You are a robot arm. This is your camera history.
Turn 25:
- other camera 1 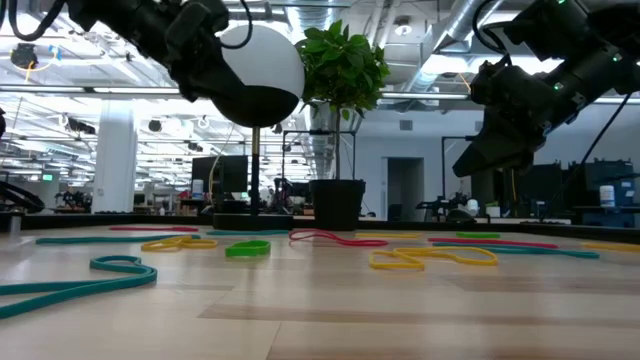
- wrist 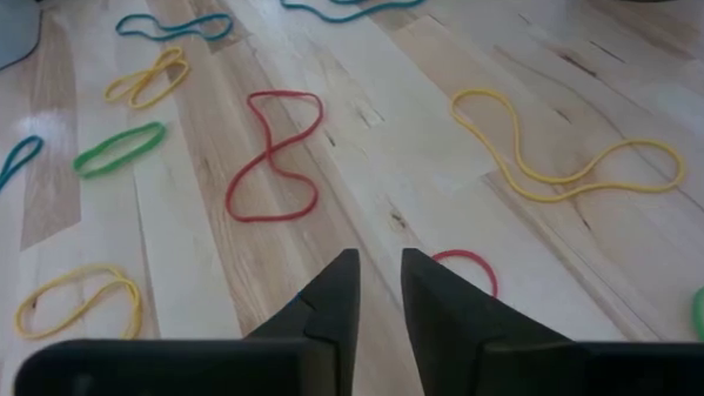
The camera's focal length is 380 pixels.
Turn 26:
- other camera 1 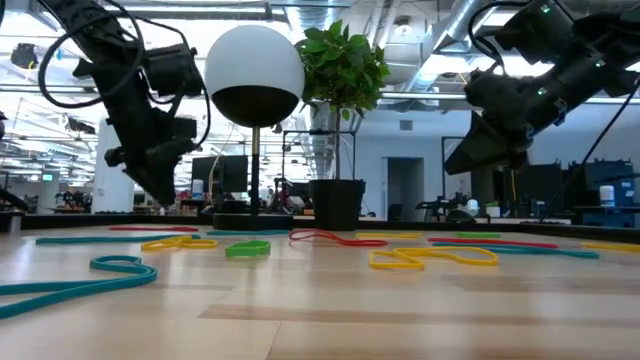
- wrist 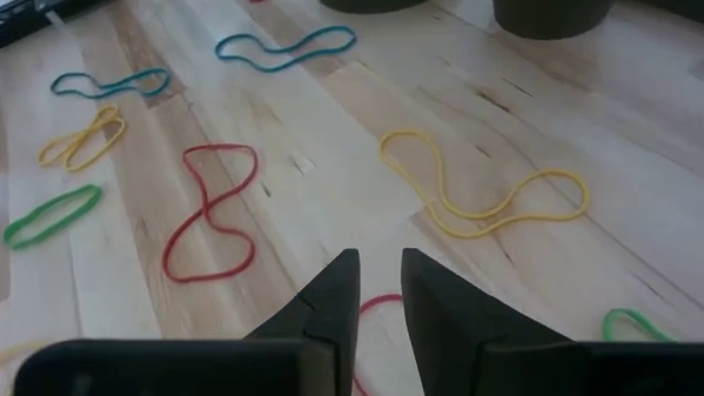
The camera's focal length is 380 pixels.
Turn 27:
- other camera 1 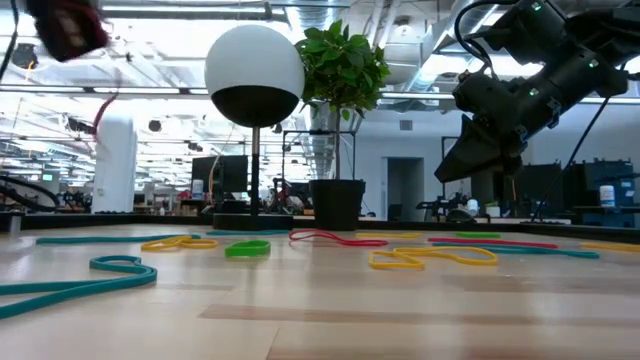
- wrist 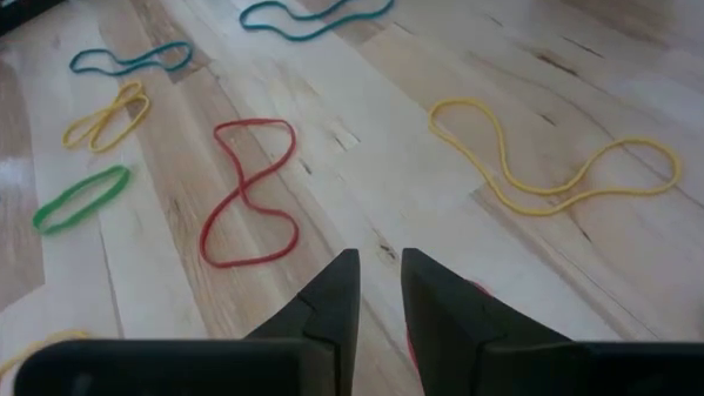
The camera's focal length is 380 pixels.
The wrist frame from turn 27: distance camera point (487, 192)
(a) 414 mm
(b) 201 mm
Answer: (b)
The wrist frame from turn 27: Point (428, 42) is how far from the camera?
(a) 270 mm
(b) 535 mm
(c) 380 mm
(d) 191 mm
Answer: (a)
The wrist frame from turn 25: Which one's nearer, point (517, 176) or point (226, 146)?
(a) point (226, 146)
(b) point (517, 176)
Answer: (b)
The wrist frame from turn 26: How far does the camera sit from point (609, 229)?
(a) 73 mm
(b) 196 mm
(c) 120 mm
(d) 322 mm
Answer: (b)
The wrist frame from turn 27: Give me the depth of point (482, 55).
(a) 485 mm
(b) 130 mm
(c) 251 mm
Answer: (c)
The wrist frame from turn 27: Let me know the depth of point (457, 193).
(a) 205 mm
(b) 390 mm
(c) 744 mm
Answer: (a)
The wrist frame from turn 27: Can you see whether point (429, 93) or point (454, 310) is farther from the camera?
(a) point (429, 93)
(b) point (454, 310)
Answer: (a)
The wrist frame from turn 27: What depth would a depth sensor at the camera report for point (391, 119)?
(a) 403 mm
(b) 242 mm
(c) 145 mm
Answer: (b)
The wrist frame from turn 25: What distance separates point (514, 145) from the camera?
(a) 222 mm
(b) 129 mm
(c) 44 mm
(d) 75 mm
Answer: (a)
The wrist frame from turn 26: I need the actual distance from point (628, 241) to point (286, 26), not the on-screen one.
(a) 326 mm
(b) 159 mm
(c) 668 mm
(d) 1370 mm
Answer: (a)
